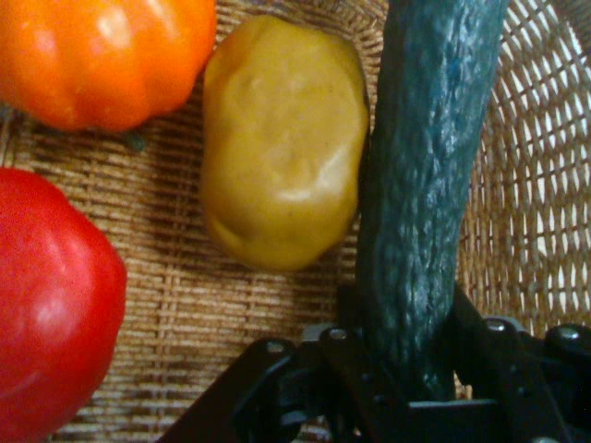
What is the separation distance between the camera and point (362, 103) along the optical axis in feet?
0.582

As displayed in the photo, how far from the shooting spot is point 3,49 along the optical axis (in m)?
0.150

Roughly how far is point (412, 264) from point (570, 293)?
0.085m

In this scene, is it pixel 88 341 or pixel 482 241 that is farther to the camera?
pixel 482 241

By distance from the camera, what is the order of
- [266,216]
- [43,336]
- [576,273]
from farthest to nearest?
[576,273], [266,216], [43,336]

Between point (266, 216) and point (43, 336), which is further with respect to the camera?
point (266, 216)

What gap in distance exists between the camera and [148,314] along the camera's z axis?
19.8 cm

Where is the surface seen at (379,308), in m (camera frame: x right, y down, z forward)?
(0.023, 0.024, 0.154)

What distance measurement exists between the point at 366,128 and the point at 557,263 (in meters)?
0.093

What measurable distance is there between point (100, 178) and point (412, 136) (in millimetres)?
118

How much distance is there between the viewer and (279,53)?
17.8 centimetres

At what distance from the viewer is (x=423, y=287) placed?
15.0 centimetres

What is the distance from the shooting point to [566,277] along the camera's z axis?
204 mm

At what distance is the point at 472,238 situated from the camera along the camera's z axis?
0.757 feet

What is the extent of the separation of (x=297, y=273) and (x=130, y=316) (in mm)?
63

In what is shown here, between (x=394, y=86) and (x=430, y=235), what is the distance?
0.138ft

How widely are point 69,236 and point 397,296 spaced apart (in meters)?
0.086

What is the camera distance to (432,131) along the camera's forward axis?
0.484 ft

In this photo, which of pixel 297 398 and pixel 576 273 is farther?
pixel 576 273

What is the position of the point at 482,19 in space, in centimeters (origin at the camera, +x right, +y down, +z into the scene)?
(4.8, -5.2, 14.5)

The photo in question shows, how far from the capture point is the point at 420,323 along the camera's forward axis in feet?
0.494

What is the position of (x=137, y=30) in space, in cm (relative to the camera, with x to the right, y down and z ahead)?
(-4.4, -5.3, 15.6)

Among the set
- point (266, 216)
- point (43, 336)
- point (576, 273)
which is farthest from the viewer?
point (576, 273)
